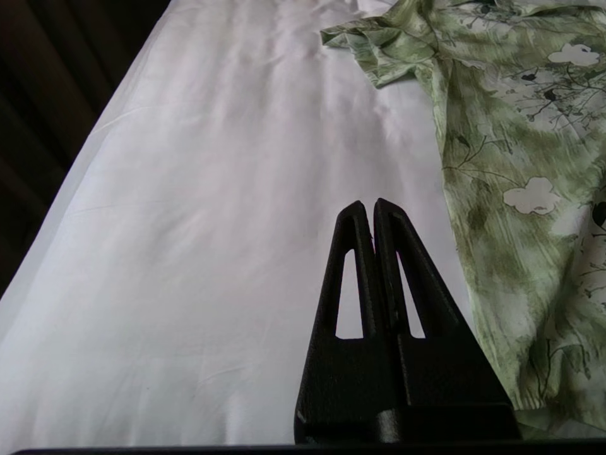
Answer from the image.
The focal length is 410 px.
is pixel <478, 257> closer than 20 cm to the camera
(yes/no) no
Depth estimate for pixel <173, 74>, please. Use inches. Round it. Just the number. 21
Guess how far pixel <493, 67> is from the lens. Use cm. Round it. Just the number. 47
